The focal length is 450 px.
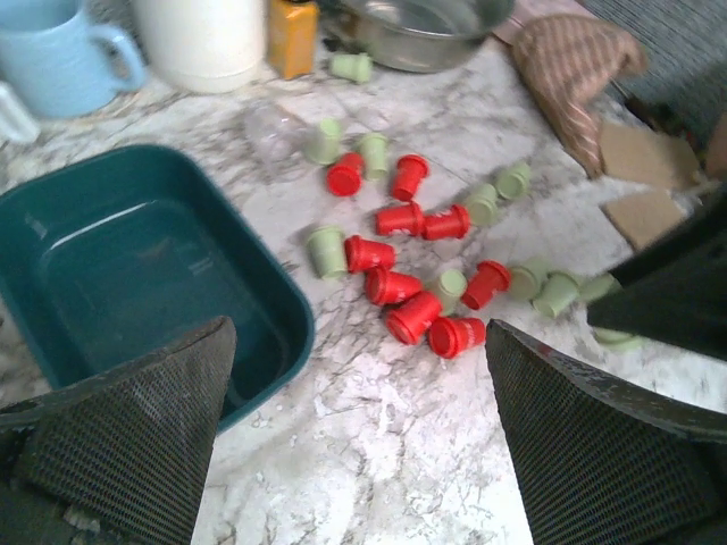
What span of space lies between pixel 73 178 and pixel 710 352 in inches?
17.78

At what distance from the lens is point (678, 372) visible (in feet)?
1.419

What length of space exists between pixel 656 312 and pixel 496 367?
17.3 centimetres

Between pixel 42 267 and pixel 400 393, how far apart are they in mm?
312

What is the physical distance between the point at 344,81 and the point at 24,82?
1.096 ft

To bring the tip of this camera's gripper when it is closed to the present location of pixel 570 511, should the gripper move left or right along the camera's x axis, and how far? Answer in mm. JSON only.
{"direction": "right", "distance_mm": 47}

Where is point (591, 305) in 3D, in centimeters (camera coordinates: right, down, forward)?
(14.3, 2.0, 27.8)

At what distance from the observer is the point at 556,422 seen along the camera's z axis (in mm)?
93

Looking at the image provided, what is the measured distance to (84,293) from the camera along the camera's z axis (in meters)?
0.359

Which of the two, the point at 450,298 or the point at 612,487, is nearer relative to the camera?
the point at 612,487

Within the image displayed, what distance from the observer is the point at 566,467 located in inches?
3.46

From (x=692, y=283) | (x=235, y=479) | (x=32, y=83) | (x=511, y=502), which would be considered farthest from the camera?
(x=32, y=83)

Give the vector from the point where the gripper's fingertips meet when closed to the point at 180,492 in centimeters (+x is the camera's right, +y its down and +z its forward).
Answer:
(-3.9, 3.6, -4.1)

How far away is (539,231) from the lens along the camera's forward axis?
0.492m

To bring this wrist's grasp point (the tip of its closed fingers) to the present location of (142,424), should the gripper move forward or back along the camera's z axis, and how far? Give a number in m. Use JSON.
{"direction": "back", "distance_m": 0.058}

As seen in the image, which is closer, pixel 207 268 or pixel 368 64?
pixel 207 268

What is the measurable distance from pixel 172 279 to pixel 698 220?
380 mm

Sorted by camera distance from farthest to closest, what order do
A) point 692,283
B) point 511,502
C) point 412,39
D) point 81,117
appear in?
point 412,39, point 81,117, point 511,502, point 692,283

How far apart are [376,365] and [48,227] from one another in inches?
11.59

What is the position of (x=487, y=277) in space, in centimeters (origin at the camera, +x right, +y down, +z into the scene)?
(11.5, 0.3, 41.2)

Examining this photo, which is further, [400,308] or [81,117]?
[81,117]

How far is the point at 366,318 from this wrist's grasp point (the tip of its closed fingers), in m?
0.251

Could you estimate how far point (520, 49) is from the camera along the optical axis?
0.620 meters

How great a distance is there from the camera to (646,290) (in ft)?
0.829

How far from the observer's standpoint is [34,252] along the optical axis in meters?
0.356

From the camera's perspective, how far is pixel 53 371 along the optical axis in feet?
0.890

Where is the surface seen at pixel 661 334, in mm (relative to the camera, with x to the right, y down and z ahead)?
(172, 35, 254)
